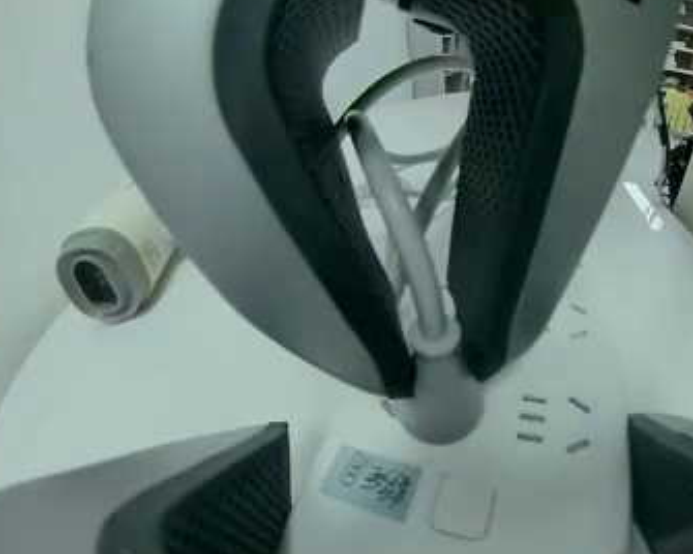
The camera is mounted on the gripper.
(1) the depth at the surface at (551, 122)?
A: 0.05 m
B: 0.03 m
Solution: A
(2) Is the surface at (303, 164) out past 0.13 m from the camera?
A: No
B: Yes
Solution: A
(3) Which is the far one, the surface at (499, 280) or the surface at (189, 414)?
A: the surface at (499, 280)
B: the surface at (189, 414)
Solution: B
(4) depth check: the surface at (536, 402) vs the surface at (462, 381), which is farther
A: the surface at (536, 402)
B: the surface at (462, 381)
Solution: B
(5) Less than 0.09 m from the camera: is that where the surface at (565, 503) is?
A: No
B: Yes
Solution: B
